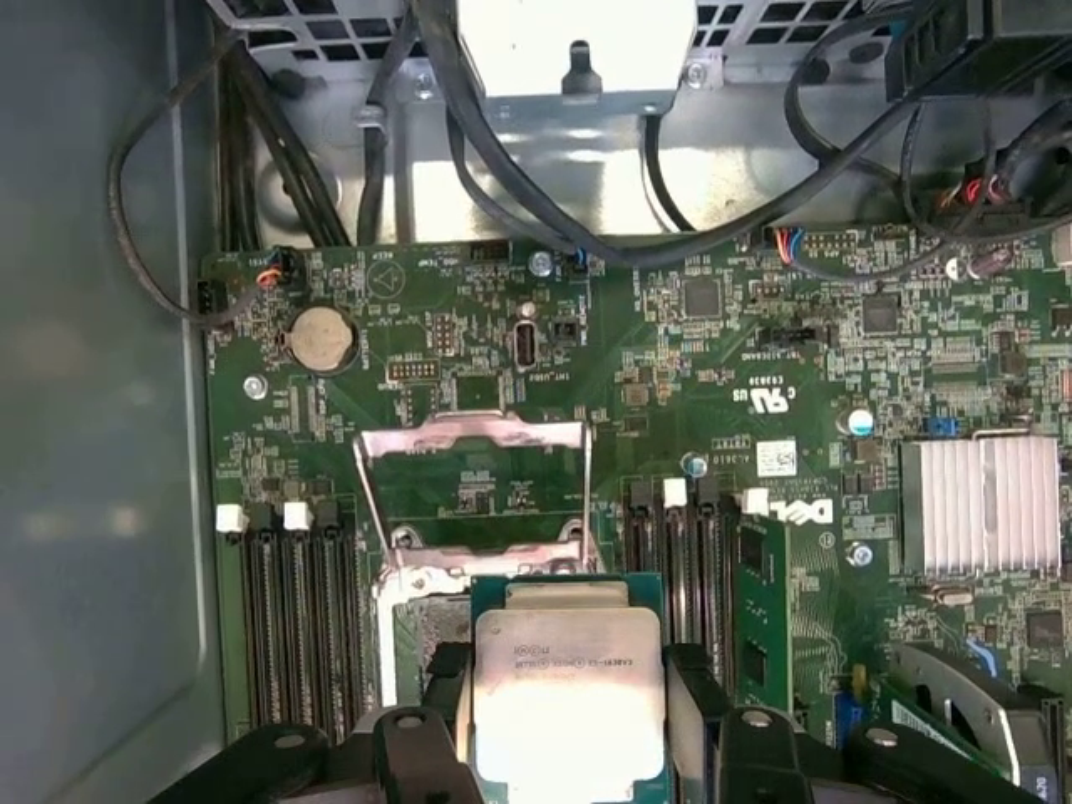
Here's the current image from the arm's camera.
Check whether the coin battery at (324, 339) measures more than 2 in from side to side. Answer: Nope.
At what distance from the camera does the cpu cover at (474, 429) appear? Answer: 8.5 in.
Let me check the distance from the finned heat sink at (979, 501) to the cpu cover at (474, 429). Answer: 6.4 in.
